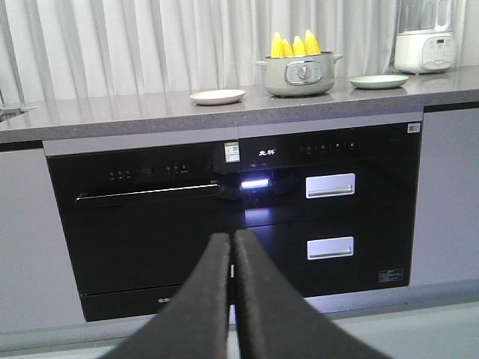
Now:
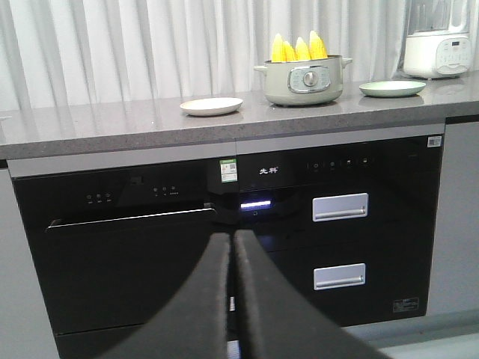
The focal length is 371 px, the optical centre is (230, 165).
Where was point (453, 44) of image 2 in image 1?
[438, 42]
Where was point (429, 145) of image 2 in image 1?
[409, 131]
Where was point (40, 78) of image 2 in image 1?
[64, 73]
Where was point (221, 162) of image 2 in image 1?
[226, 145]
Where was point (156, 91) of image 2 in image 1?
[168, 85]
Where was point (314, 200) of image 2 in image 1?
[307, 179]
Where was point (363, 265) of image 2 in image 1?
[351, 238]
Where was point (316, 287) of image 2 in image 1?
[309, 257]
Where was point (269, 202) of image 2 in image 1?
[268, 181]
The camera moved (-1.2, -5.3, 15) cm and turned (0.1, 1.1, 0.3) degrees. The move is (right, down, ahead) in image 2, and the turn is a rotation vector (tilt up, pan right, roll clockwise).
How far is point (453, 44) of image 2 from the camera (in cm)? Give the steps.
In image 1: (438, 42)
Lens distortion: small
Without the rotation = (438, 42) rotated by (-0.1, -1.1, -0.3) degrees = (428, 43)
Disparity in x = 428 - 453 = -25 px
Pixels from centre = 428 - 230 = 198 px
Depth = (focal length * move right - pixels from centre * move ahead) / disparity = (371 * (-1.2) - 198 * 15) / (-25) = (-445.2 - 2970) / (-25) = -3415.2 / (-25) = 136.6 cm
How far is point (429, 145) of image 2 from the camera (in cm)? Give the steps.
In image 1: (409, 131)
Lens distortion: small
Without the rotation = (409, 131) rotated by (-0.1, -1.1, -0.3) degrees = (400, 131)
Disparity in x = 400 - 429 = -29 px
Pixels from centre = 400 - 230 = 170 px
Depth = (focal length * move right - pixels from centre * move ahead) / disparity = (371 * (-1.2) - 170 * 15) / (-29) = (-445.2 - 2550) / (-29) = -2995.2 / (-29) = 103.3 cm
